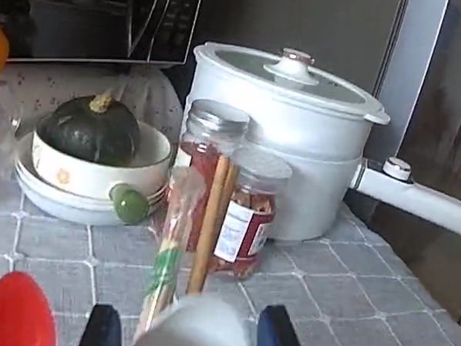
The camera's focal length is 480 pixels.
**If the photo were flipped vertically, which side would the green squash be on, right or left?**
left

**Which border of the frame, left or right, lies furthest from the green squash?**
right

